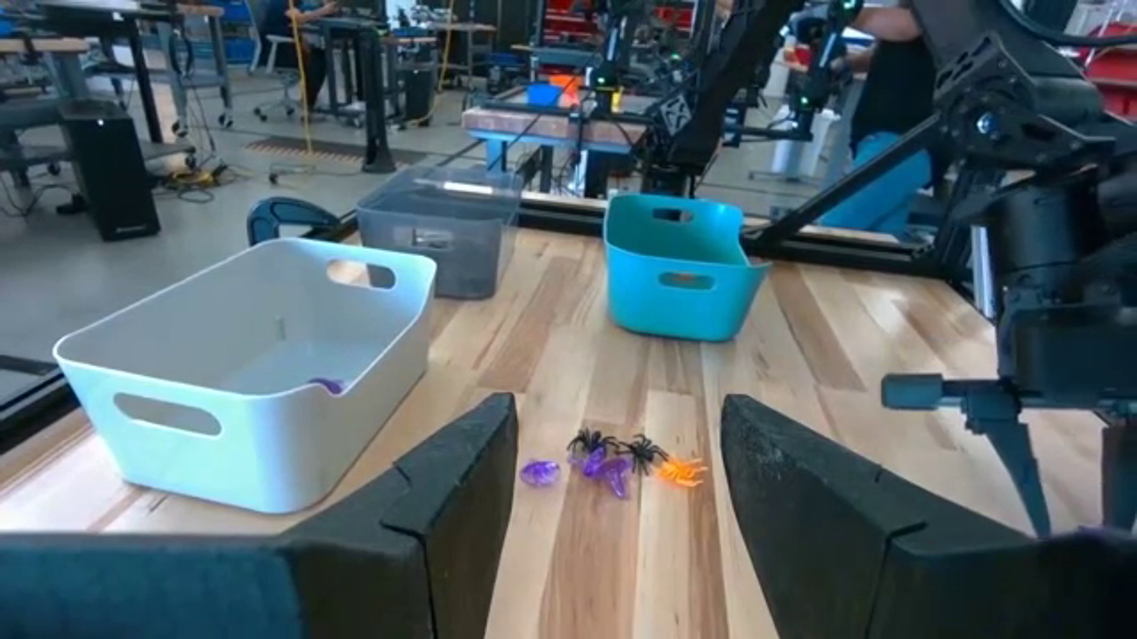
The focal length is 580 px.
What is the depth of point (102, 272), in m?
2.518
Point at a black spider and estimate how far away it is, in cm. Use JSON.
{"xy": [642, 449], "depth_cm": 37.2}
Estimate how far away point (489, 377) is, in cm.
43.8
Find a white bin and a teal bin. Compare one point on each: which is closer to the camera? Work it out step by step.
White bin: pixel (167, 410), depth: about 28.5 cm
Teal bin: pixel (684, 281), depth: about 50.1 cm
Compare the depths: 28.5 < 50.1
Answer: white bin
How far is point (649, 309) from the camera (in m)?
0.498
